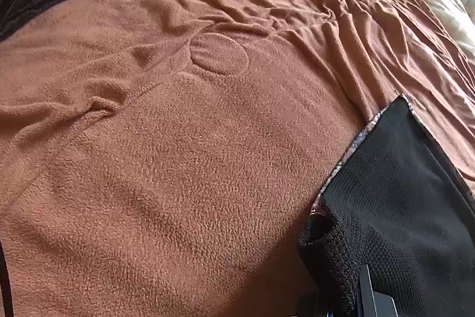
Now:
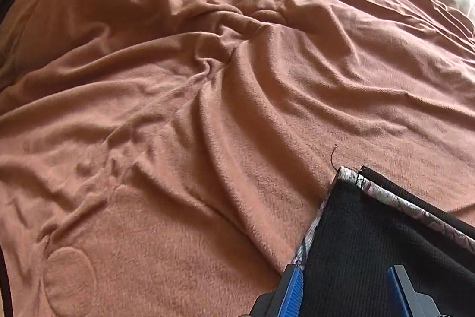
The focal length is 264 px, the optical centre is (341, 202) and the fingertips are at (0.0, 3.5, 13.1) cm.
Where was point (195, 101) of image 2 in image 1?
[324, 26]
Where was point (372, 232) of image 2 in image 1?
[408, 136]
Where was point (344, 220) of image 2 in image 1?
[396, 120]
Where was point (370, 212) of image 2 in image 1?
[410, 125]
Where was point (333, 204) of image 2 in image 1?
[393, 111]
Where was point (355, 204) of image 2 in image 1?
[404, 114]
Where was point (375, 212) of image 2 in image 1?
[412, 127]
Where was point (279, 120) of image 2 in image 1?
[371, 62]
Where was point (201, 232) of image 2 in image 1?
[327, 84]
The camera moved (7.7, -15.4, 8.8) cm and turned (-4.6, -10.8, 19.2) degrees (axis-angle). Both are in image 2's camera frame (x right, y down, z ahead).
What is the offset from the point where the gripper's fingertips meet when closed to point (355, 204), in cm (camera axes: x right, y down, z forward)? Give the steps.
In image 1: (404, 114)
Lens distortion: small
With the camera's turn undone = (404, 114) rotated by (4.6, 10.8, -19.2) degrees = (422, 58)
Disparity in y = 58 - 204 = -146 px
Pixels from centre = 58 - 202 = -144 px
Depth = (focal length * move down - pixels from centre * move ahead) / disparity = (264 * (-15.4) - (-144) * 8.8) / (-146) = (-4065.6 - (-1267.2)) / (-146) = -2798.4 / (-146) = 19.2 cm
Right of the camera = (x - centre x) * depth / focal length = (355 - 341) * 19.2 / 264 = 1.0 cm
Down from the camera = (y - centre y) * depth / focal length = (204 - 202) * 19.2 / 264 = 0.1 cm
From the fingertips = (right, down, depth) - fingertips = (1.0, 0.1, 19.2) - (0.0, 3.5, 13.1) = (1.0, -3.4, 6.1) cm
If I closed now, would that point be between the fingertips? no
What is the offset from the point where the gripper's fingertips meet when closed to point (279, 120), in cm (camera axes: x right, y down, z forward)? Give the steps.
In image 1: (371, 62)
Lens distortion: too large to triangulate
Estimated depth: about 20.0 cm
Right of the camera: about -4.9 cm
Down from the camera: about -6.5 cm
From the fingertips = (right, down, depth) - fingertips = (-4.9, -6.5, 20.0) - (0.0, 3.5, 13.1) = (-4.9, -10.0, 6.9) cm
If I closed now, would that point be between the fingertips? no
